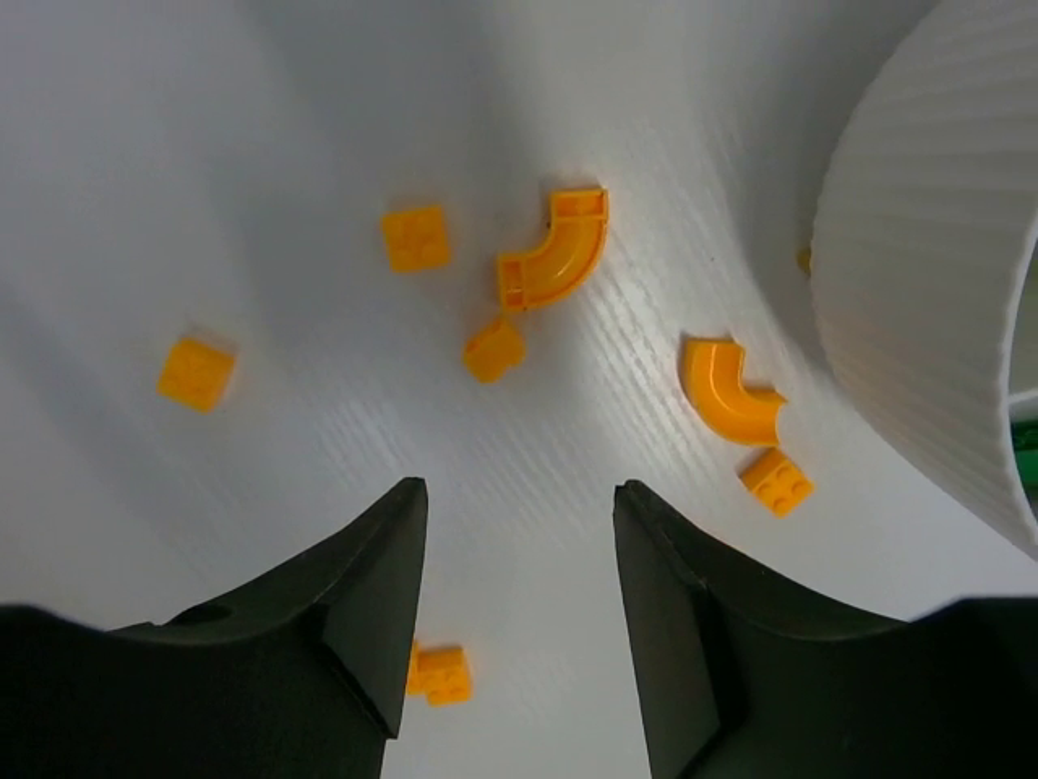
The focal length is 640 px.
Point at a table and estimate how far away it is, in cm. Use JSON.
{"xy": [244, 130], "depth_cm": 16.9}
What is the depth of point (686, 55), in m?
0.168
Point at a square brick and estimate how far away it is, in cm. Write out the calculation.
Position in the image: (777, 481)
Edge pixels: (754, 460), (798, 504)
Size in the image = sqrt((798 - 754)^2 + (504 - 460)^2) = 62 px
Actual size ≈ 2.0 cm
Distance from the camera = focal length * actual size / size in the image = 640 * 2.0 / 62 = 20.6 cm
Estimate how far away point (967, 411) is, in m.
0.117
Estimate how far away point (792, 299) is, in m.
0.192
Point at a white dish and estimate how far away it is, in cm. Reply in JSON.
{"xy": [925, 292], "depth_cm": 12.3}
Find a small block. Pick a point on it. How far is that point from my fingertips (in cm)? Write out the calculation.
Where the fingertips would meet: pixel (518, 490), depth ≈ 14.9 cm
Small block: pixel (493, 348), depth ≈ 18.3 cm
Ahead = object depth - fingertip depth = 18.3 - 14.9 = 3.4 cm
Right of the fingertips ≈ -0.8 cm
Down from the fingertips ≈ -3.6 cm
Total distance = sqrt(ahead^2 + right^2 + down^2) = sqrt(3.4^2 + (-0.8)^2 + (-3.6)^2) = 5.0 cm
